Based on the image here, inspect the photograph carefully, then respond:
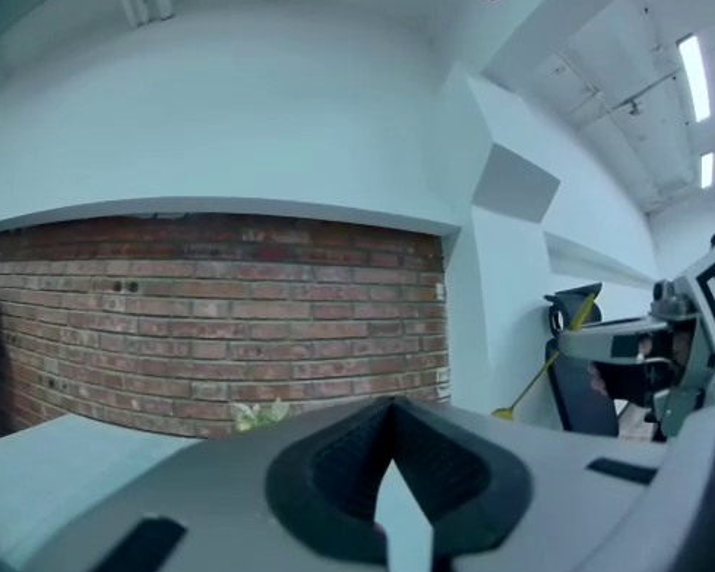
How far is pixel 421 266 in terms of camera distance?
778mm

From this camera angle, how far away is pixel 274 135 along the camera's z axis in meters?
0.597

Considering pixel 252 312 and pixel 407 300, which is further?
pixel 407 300

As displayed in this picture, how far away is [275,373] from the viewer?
607 millimetres

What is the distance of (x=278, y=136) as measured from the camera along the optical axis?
0.600 metres

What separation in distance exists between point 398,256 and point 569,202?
1.199 m

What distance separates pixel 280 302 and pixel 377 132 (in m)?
0.656

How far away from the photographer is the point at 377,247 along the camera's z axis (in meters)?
0.752

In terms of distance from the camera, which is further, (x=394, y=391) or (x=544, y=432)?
(x=394, y=391)

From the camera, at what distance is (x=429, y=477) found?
2.74 inches

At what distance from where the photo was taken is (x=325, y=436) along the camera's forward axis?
71mm

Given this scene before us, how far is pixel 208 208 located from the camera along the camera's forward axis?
1.906 feet

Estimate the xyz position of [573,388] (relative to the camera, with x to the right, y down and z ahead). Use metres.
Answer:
(0.601, 0.298, 0.410)

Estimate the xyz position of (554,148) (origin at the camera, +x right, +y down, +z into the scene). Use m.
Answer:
(1.392, -1.035, 1.063)

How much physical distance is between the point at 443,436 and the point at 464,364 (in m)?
0.704

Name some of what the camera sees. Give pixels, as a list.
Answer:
- spoon [541, 376]

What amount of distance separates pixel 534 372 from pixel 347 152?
959 mm

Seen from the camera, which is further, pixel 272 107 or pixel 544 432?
pixel 272 107
